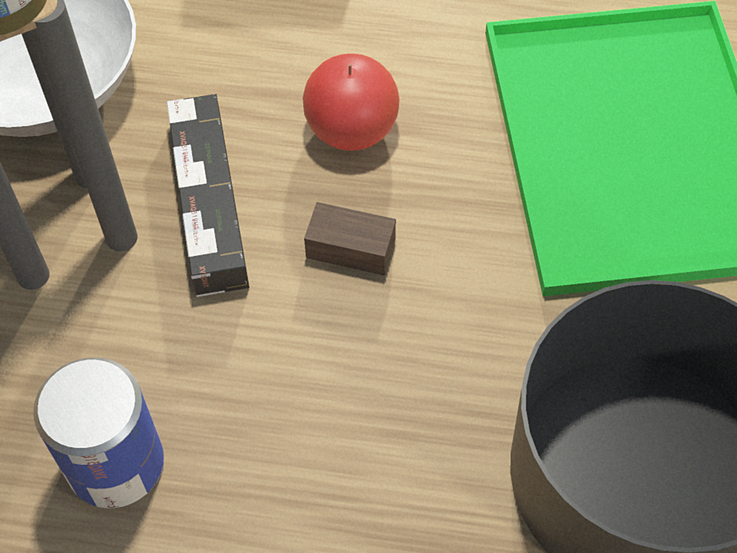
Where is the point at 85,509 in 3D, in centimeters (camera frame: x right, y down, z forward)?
(-21.1, 17.4, 91.6)

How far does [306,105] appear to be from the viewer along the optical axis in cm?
104.5

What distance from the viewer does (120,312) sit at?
3.286ft

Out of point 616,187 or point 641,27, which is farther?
point 641,27

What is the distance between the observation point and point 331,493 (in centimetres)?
92.1

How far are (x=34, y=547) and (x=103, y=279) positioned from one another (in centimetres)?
22.9

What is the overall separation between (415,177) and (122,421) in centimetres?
36.3

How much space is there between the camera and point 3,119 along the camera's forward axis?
1.09 m

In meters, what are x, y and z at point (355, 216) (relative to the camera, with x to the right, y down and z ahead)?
(-0.011, -0.049, 1.010)

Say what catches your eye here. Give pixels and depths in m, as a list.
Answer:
- block (350, 238): 1.000 m
- tray (622, 143): 1.081 m

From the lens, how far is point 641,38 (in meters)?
1.14

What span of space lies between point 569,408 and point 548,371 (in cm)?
4.1

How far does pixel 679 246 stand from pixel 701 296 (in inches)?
6.03

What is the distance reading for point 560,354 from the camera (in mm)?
923

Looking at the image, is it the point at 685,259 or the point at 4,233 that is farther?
the point at 685,259

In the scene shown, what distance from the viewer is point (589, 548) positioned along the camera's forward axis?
82.9 cm

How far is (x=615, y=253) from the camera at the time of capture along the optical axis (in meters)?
1.02

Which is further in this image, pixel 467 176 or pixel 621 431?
pixel 467 176
